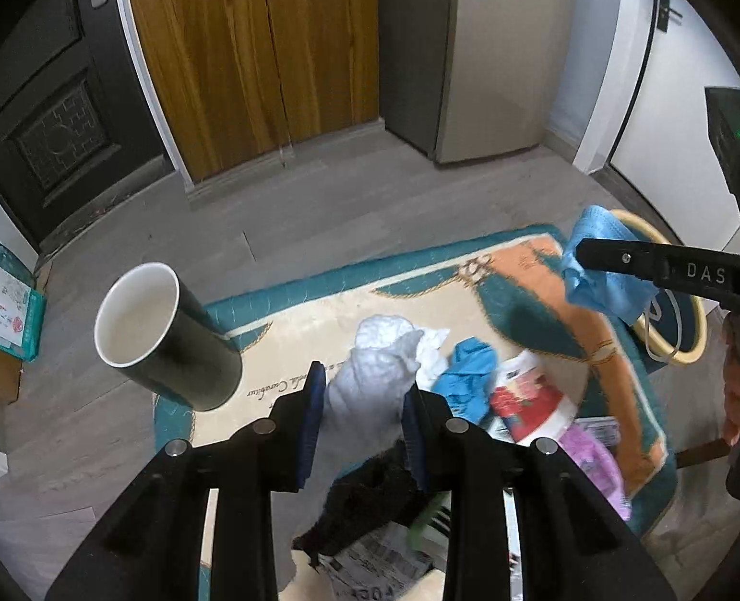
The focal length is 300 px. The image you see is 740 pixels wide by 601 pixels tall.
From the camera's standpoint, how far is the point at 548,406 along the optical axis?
0.19 metres

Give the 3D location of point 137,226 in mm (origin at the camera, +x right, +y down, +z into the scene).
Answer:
(-746, -240, 713)

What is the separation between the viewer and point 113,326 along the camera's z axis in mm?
150

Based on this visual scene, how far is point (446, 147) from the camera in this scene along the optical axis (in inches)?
28.56

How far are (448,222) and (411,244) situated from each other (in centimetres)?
12.4

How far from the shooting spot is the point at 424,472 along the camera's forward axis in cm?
6.5

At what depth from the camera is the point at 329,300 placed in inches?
11.01

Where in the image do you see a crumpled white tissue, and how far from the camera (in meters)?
(370, 390), 0.106 meters

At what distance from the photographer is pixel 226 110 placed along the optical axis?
0.56m

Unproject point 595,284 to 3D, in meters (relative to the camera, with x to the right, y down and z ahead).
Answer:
(0.142, -0.010, 0.146)

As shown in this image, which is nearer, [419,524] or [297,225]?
[419,524]

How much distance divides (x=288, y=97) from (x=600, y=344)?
32.46 inches

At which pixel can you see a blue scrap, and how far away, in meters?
(466, 375), 0.201 meters

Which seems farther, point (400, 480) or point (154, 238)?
point (154, 238)

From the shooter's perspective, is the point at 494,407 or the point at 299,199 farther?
the point at 299,199

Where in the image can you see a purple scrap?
(590, 457)

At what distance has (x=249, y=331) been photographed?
0.27m

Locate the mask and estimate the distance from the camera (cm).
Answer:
[600, 279], 14.3 cm

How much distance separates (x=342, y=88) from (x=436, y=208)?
43.8 centimetres

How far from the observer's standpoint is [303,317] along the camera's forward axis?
272mm

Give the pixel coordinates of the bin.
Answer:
[696, 332]

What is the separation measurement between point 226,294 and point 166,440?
0.41 metres
